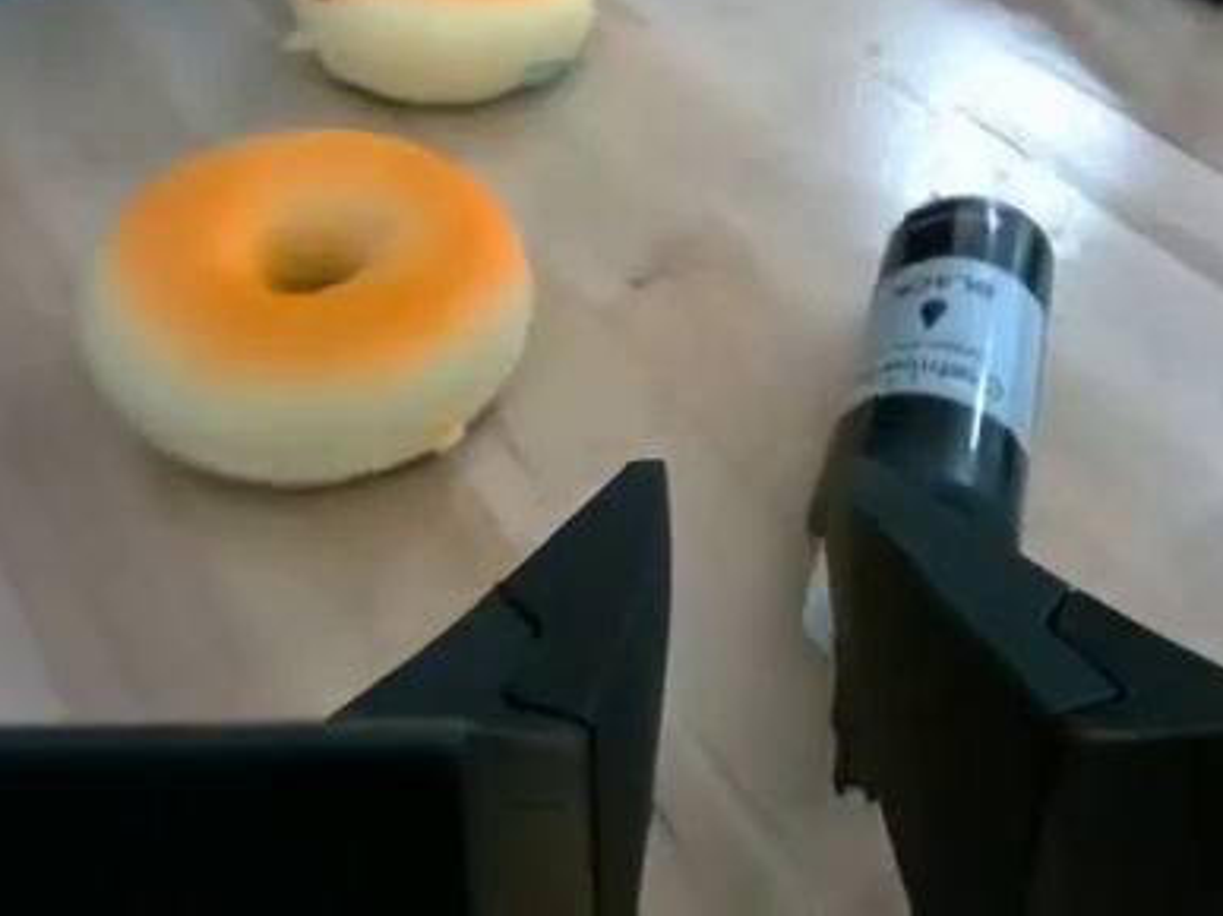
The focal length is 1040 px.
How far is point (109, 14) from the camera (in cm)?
29.9
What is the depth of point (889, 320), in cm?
19.4
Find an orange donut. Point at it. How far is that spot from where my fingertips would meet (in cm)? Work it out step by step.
Where the fingertips would meet: at (772, 520), depth ≈ 10.9 cm
Orange donut: at (244, 367), depth ≈ 17.3 cm
Forward = object depth − fingertip depth = 17.3 − 10.9 = 6.4 cm
Right of the fingertips ≈ -8.3 cm
Down from the fingertips ≈ -1.5 cm
Straight-line distance = √(forward² + right² + down²) = √(6.4² + (-8.3)² + (-1.5)²) = 10.6 cm
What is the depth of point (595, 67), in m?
0.298
